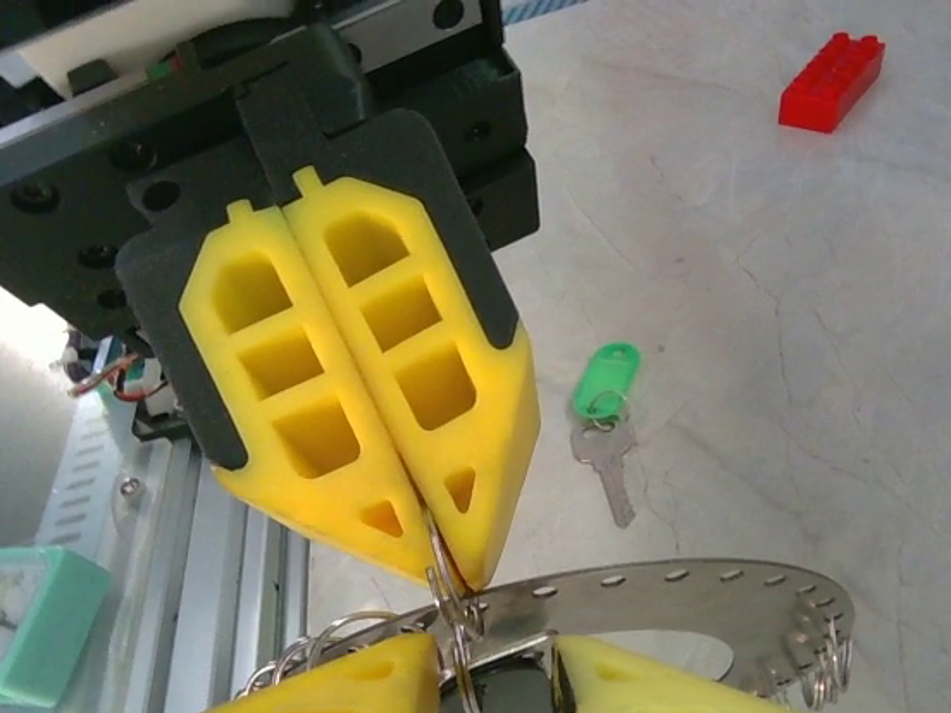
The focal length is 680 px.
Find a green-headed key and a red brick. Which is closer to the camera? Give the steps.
Green-headed key: pixel (605, 383), depth: about 30.9 cm
Red brick: pixel (836, 81), depth: about 37.5 cm
Comparison: 30.9 < 37.5
Closer to the camera: green-headed key
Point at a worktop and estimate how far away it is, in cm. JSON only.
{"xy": [872, 345], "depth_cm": 29.3}
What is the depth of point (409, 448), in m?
0.099
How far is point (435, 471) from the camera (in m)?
0.098
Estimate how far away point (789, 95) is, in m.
0.380
